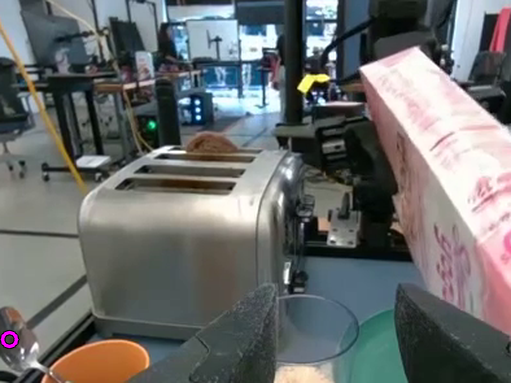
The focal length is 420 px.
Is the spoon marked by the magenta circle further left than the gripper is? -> Yes.
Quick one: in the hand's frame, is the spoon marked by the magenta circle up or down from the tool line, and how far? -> You need 0.121 m down.
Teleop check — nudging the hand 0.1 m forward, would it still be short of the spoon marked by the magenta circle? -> Yes.
